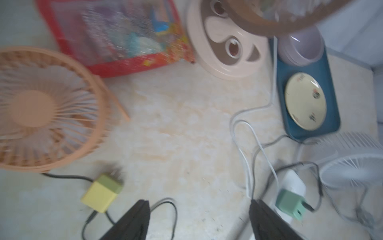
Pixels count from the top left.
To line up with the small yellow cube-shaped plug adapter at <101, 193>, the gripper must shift left.
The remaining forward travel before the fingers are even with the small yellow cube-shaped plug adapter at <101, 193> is 2.9 in.
